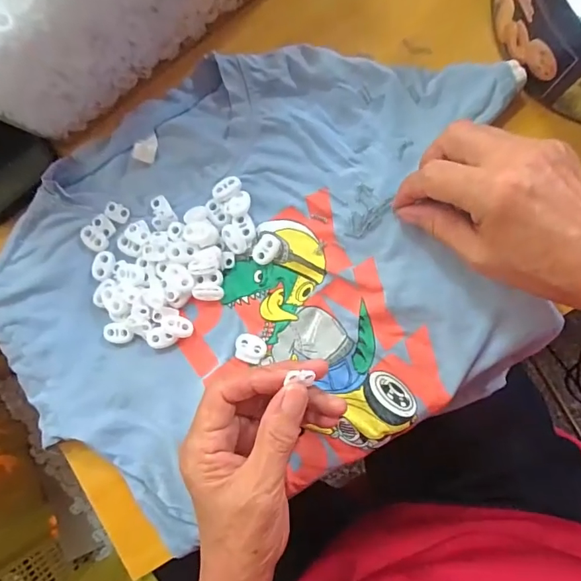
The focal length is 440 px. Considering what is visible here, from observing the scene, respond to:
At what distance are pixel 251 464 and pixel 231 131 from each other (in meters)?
0.23

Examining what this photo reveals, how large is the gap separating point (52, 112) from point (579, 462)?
1.709 ft

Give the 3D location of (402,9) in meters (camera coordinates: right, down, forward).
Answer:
(0.086, -0.215, 0.342)

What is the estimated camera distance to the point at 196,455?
0.820ft

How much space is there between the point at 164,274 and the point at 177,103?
0.433 feet

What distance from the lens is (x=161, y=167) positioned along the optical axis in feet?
1.11

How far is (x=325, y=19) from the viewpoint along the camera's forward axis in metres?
0.35

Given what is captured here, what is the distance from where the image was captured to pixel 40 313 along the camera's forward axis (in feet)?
1.09

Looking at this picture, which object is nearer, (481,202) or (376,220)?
(481,202)

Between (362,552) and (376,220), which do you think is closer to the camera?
(376,220)

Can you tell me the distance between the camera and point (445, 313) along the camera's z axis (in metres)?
0.30

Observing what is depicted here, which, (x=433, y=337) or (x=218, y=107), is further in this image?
(x=218, y=107)

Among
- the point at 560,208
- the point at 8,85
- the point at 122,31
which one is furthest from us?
the point at 122,31

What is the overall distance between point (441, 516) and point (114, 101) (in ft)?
1.37

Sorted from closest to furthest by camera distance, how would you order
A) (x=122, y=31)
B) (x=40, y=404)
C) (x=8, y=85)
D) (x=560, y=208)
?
(x=560, y=208) → (x=8, y=85) → (x=122, y=31) → (x=40, y=404)

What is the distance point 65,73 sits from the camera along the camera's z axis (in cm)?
28.7

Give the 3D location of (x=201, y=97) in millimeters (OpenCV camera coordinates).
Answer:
(-68, -147, 340)

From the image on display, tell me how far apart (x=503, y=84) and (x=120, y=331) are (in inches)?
12.53

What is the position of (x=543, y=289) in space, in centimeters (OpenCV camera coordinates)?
(14.1, 0.0, 24.6)

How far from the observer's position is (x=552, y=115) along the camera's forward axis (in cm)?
31.0

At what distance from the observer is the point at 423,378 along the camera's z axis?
1.004ft

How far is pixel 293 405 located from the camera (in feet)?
0.84

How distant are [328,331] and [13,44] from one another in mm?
251
